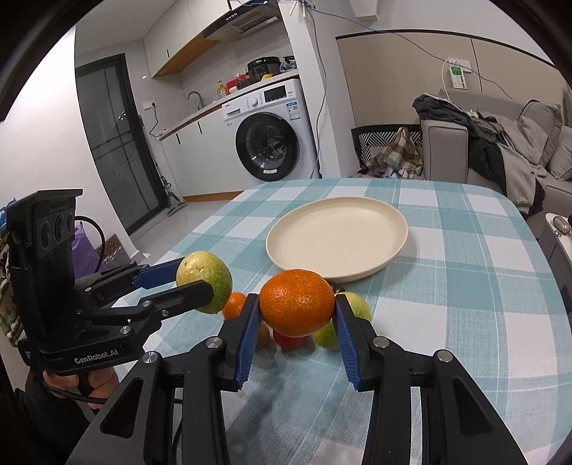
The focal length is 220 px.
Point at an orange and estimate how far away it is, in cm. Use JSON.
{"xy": [296, 299], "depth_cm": 10.4}
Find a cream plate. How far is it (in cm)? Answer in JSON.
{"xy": [344, 239], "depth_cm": 30.1}
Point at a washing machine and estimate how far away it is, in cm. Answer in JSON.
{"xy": [267, 121], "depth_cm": 131.4}
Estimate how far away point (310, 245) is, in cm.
30.6
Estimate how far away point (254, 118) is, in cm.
130.1
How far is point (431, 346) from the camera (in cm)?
14.8
